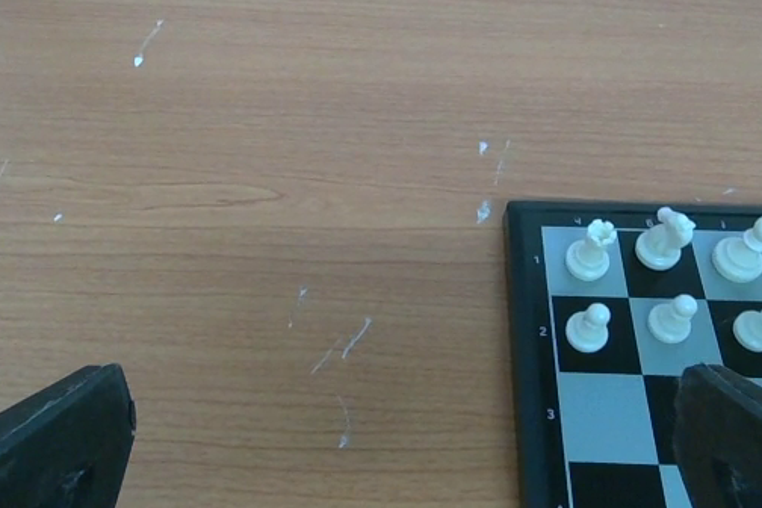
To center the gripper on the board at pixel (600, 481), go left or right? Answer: Right.
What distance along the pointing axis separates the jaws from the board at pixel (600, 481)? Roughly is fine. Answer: About 0.07 m.
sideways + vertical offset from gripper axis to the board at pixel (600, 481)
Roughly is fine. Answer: Right by 0.07 m, then down by 0.11 m.
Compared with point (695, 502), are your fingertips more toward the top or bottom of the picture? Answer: Top.
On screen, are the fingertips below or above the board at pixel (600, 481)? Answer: Above.
